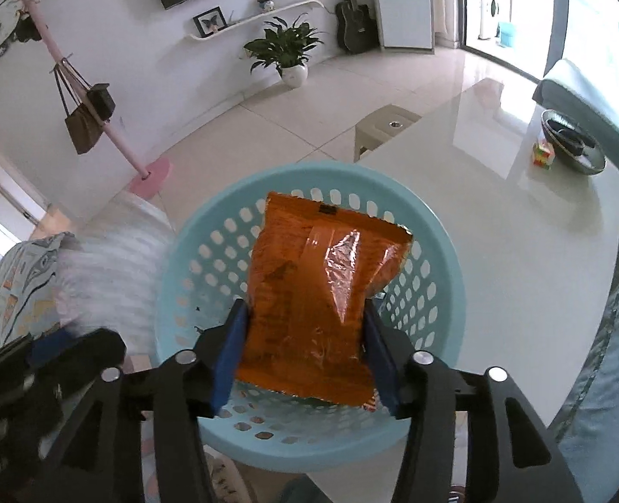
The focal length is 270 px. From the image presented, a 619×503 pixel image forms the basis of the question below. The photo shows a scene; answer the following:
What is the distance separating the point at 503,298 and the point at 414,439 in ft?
1.399

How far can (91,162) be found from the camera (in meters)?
1.175

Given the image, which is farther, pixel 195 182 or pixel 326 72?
pixel 326 72

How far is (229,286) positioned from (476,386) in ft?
0.927

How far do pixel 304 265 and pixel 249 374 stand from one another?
5.5 cm

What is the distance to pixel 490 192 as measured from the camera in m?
0.454

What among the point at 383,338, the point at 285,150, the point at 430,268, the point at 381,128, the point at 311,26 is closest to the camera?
the point at 383,338

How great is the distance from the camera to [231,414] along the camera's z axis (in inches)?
7.12

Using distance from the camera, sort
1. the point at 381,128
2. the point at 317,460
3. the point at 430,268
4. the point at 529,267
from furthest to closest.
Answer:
the point at 381,128
the point at 529,267
the point at 430,268
the point at 317,460

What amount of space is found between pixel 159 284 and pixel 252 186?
0.429 ft

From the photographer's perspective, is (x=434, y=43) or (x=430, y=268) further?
(x=434, y=43)

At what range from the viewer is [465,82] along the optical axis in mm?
1329

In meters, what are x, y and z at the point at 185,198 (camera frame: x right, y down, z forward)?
(-0.633, -0.268, 1.231)

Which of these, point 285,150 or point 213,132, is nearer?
point 285,150

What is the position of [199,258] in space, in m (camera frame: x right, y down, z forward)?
(-0.112, 0.007, 0.256)

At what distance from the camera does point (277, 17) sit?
124.5 cm

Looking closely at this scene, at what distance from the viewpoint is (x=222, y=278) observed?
0.292 metres

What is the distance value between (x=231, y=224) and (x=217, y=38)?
5.417 ft

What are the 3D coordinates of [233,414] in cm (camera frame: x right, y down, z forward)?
(-6.2, 13.5, 18.3)

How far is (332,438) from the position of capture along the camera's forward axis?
0.494 ft

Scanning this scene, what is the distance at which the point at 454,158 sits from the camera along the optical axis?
0.516m

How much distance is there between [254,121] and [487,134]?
4.246 ft

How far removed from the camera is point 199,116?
4.932 feet
